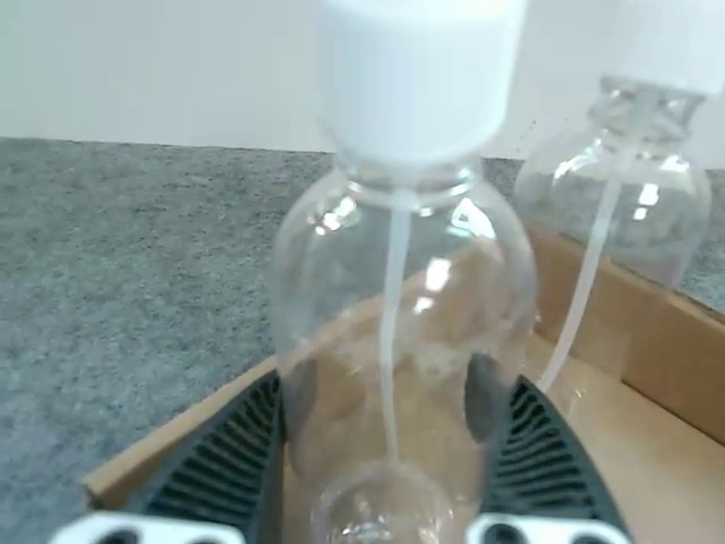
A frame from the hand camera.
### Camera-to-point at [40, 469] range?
The camera's distance to the point at [40, 469] comes out to 15.4 cm.

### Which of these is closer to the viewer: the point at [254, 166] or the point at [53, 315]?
From the camera's viewpoint, the closer of the point at [254, 166] and the point at [53, 315] is the point at [53, 315].

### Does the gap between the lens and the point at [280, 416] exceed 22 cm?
No

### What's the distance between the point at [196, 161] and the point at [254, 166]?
The distance from the point at [196, 161] to the point at [254, 166] is 3.4 cm.

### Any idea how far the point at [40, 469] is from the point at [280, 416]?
The segment joining the point at [40, 469] and the point at [280, 416] has a length of 10.1 cm.

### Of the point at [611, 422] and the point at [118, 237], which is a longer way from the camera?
Of the point at [611, 422] and the point at [118, 237], the one sitting further away is the point at [118, 237].

